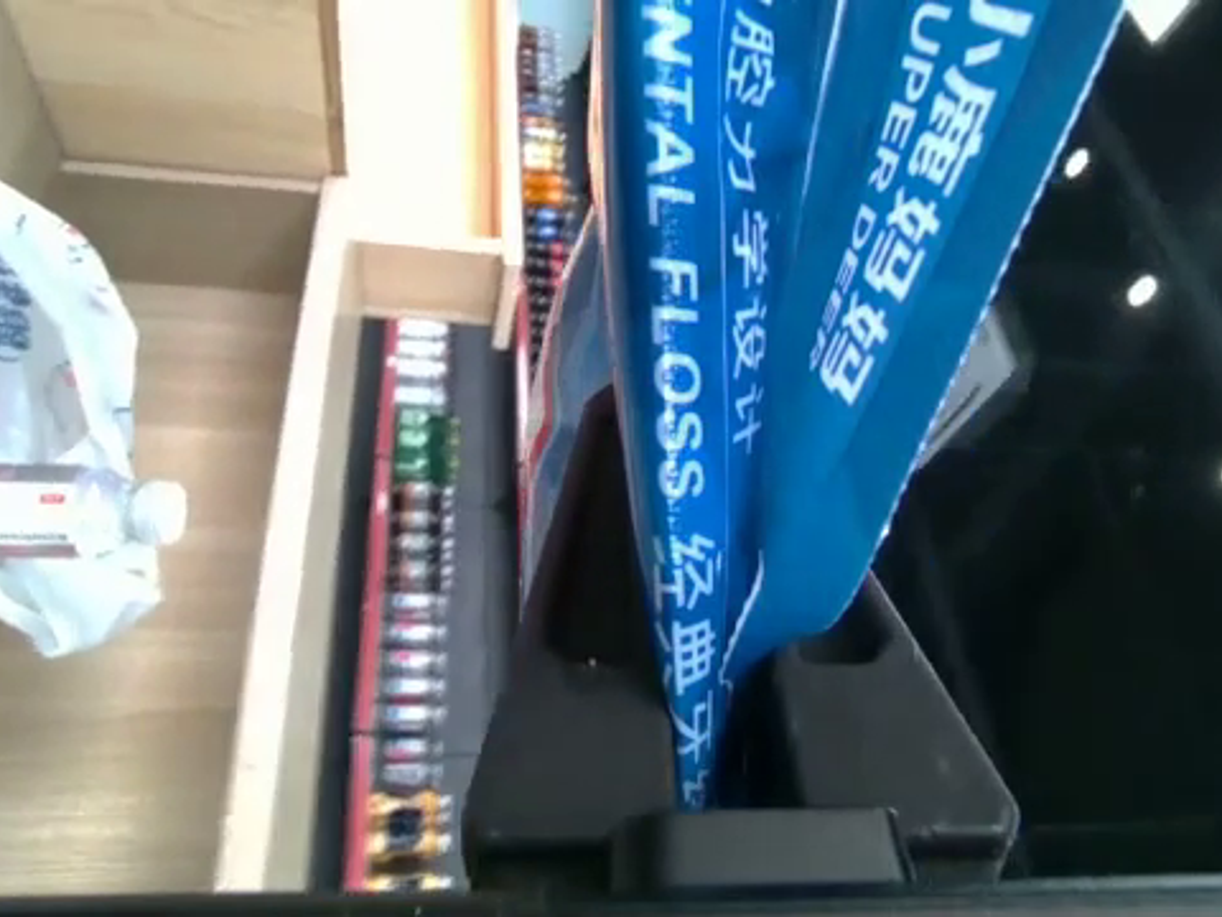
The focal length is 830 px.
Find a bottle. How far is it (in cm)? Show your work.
Pixel: (11, 510)
Edges: (31, 464), (31, 556)
Span in pixels = 556 − 464 = 92 px
Real span ≈ 5.6 cm
Depth = focal length × real span ÷ span in pixels = 830 × 5.6 ÷ 92 = 50.5 cm
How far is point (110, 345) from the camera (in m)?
0.618
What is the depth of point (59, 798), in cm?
62.5
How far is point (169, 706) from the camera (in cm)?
68.2
